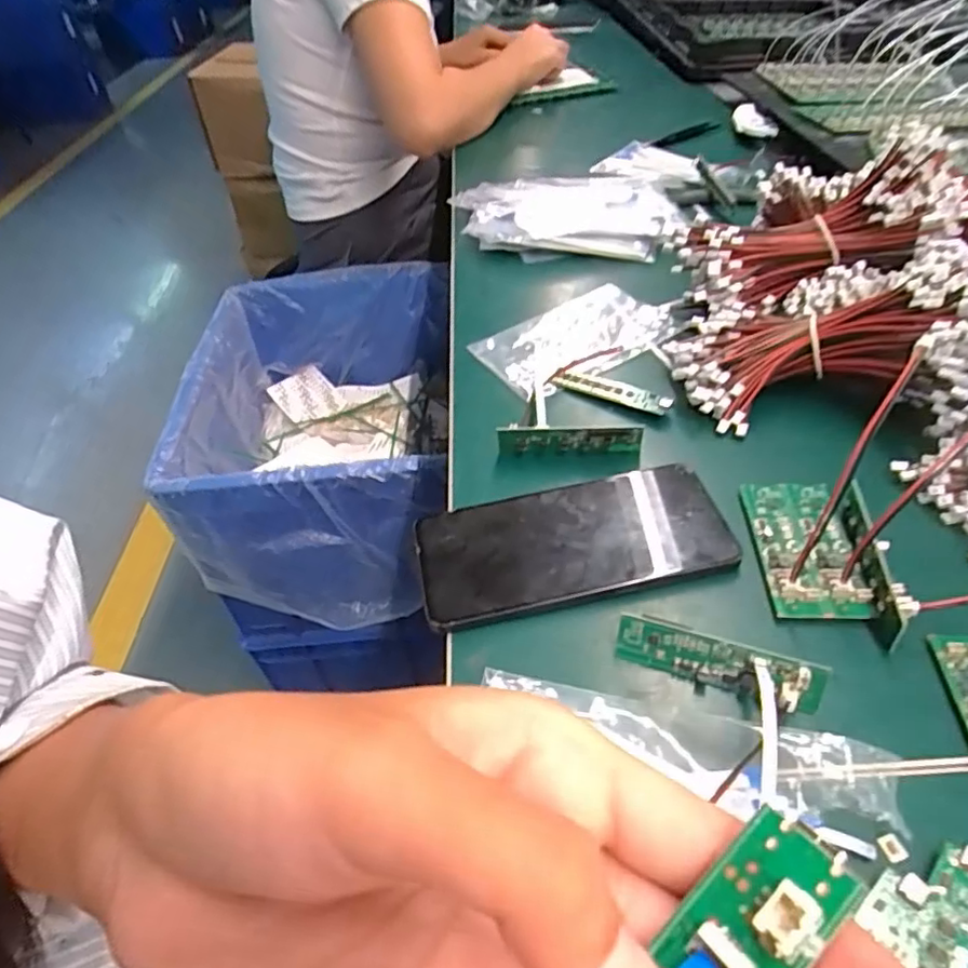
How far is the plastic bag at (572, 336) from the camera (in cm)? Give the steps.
Edges: (500, 380), (671, 304)
True span across the line of sight: about 13.5 cm
Span in the image = sqrt((671 - 500)^2 + (380 - 304)^2) = 187 px
Focal length: about 650 px
Distance from the camera = focal length * true span / span in the image = 650 * 13.5 / 187 = 46.9 cm
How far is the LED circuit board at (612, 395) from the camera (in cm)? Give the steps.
Edges: (559, 375), (669, 408)
True span across the line of sight: about 7.4 cm
Span in the image = sqrt((669 - 559)^2 + (408 - 375)^2) = 115 px
Distance from the camera = focal length * true span / span in the image = 650 * 7.4 / 115 = 41.8 cm
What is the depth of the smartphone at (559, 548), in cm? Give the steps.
Edges: (421, 577), (719, 510)
True span across the line of sight: about 15.6 cm
Span in the image = sqrt((719 - 421)^2 + (577 - 510)^2) = 305 px
Distance from the camera = focal length * true span / span in the image = 650 * 15.6 / 305 = 33.2 cm
